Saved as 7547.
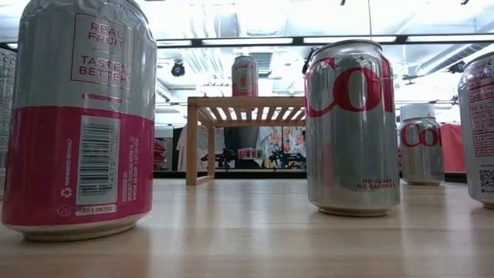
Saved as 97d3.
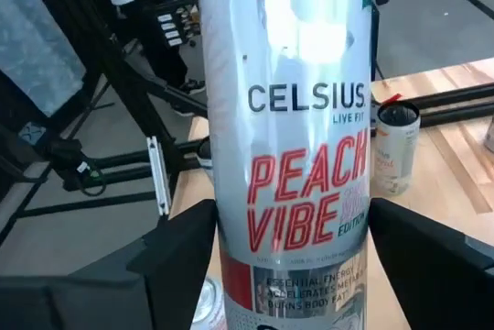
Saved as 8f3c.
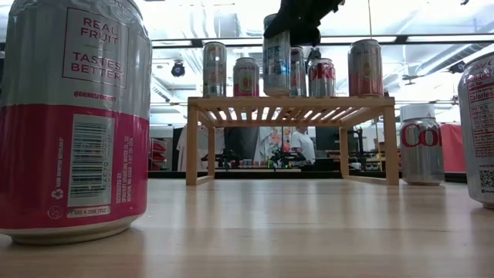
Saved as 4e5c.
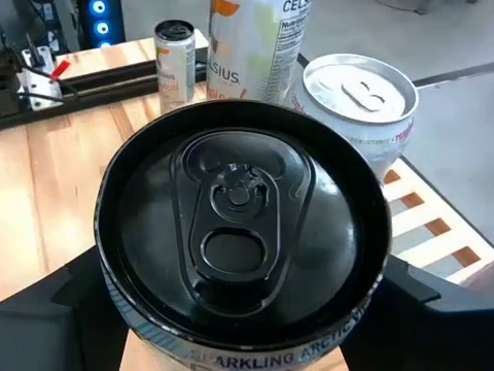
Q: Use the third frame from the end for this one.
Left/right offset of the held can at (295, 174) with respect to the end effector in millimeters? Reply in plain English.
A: My estimate is 3 millimetres left.
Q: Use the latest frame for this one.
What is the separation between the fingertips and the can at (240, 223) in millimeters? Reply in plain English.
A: That's about 36 millimetres.
